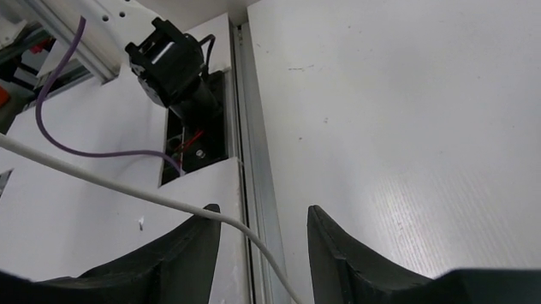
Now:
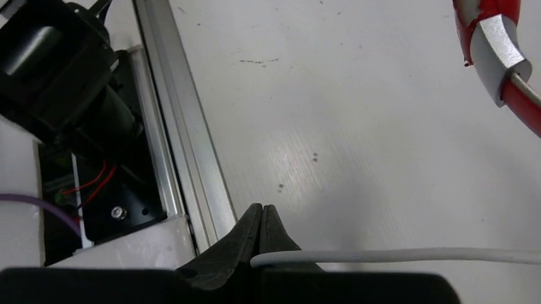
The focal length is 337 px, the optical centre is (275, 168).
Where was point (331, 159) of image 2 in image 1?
[336, 121]
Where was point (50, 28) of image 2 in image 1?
[172, 42]
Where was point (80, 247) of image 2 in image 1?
[178, 176]
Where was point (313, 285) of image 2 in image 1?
on the gripper
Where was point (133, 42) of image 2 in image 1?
[226, 66]
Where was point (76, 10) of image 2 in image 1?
[187, 36]
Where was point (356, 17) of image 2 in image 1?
[372, 32]
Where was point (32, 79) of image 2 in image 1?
[162, 67]
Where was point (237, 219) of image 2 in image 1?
[269, 160]
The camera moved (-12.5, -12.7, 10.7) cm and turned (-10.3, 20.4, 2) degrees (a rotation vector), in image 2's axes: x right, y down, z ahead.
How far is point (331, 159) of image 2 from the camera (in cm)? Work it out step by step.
In image 1: (336, 121)
Lens distortion: small
Without the rotation = (336, 121) rotated by (10.3, -20.4, -2) degrees = (212, 56)
Shift in x = 212 - 331 = -119 px
Pixels from centre = 212 - 275 = -63 px
Depth = (focal length * move right - pixels from centre * move ahead) / shift = (337 * (-12.5) - (-63) * 10.7) / (-119) = (-4212.5 - (-674.1)) / (-119) = -3538.4 / (-119) = 29.7 cm
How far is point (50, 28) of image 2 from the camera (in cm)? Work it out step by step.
In image 1: (172, 42)
Lens distortion: small
Without the rotation = (172, 42) rotated by (10.3, -20.4, -2) degrees = (-12, -64)
Shift in y = -64 - 28 = -92 px
Pixels from centre = -64 - 168 = -232 px
Depth = (focal length * move down - pixels from centre * move ahead) / shift = (337 * (-12.7) - (-232) * 10.7) / (-92) = (-4279.9 - (-2482.4)) / (-92) = -1797.5 / (-92) = 19.5 cm
